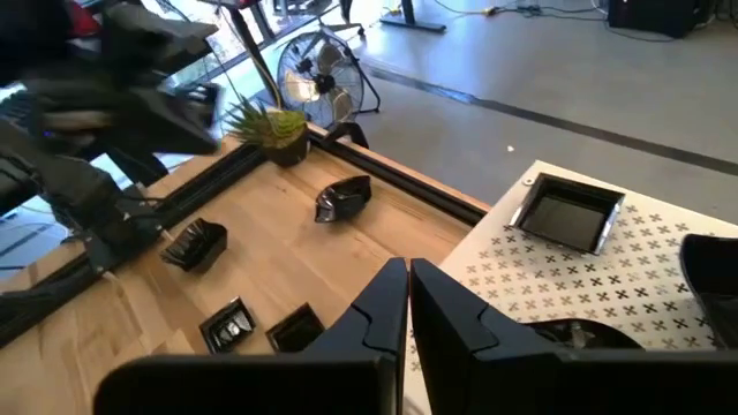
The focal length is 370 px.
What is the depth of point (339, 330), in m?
0.07
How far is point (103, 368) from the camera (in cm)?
49.3
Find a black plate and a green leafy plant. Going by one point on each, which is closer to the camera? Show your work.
Black plate: at (567, 211), depth ≈ 28.1 cm
Green leafy plant: at (268, 128), depth ≈ 66.2 cm
Comparison: 28.1 < 66.2
Closer: black plate
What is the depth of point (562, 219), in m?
0.28
